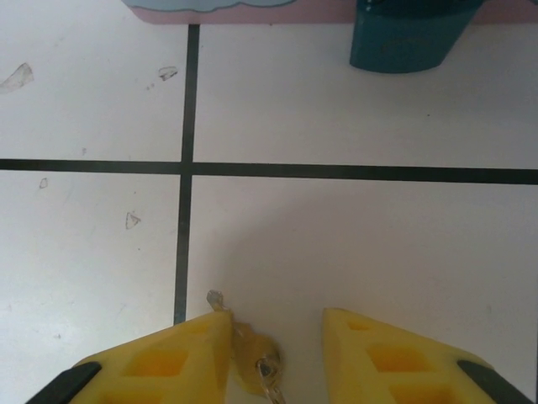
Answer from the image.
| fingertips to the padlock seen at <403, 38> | 2.8 cm right; 7.3 cm up; 1.6 cm forward. |
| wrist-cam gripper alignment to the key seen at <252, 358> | 0.7 cm left; 1.1 cm down. |
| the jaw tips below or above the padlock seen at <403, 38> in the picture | Below. |
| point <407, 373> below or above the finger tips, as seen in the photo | Below. |
